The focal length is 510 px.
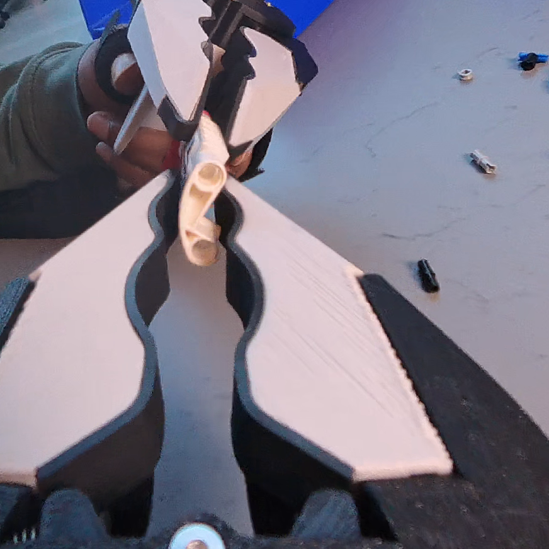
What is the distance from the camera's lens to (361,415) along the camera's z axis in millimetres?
75

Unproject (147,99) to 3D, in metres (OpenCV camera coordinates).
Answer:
(-0.045, -0.062, 0.168)

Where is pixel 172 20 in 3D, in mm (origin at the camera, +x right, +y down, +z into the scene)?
(-35, -86, 160)

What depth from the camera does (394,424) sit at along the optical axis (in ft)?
0.244

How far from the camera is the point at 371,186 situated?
286 millimetres

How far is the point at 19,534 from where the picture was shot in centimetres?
5.8

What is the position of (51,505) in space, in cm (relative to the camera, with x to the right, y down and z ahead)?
(-2.6, 2.7, 5.8)

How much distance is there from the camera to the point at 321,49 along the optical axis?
415 millimetres

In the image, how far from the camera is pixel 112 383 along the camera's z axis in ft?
0.242

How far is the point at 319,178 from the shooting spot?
30.2 cm

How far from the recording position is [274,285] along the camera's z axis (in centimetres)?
9.5

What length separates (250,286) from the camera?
0.099 meters
